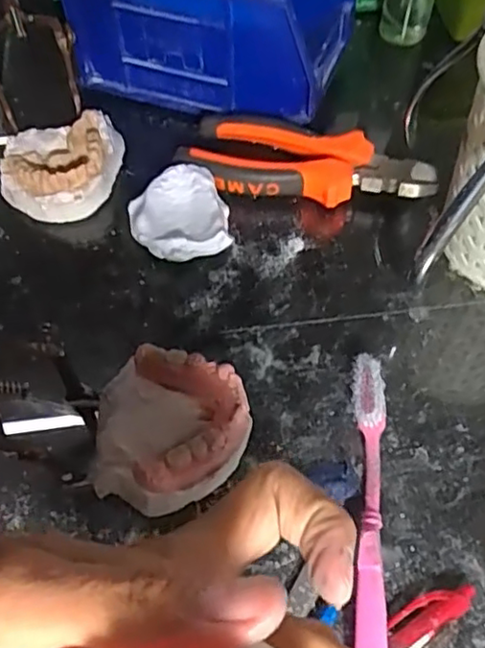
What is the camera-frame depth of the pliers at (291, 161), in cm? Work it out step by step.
Edge pixels: (177, 150), (438, 183)
Actual span parallel to the image plane ≈ 16.3 cm
Apparent span = √((438 − 177)² + (183 − 150)²) = 263 px
Focal length ≈ 630 px
Depth = focal length × actual span ÷ apparent span = 630 × 16.3 ÷ 263 = 39.0 cm
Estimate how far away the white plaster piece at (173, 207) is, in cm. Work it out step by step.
Edge pixels: (128, 213), (229, 213)
Actual span parallel to the image plane ≈ 5.9 cm
Apparent span = 229 − 128 = 101 px
Depth = focal length × actual span ÷ apparent span = 630 × 5.9 ÷ 101 = 36.8 cm
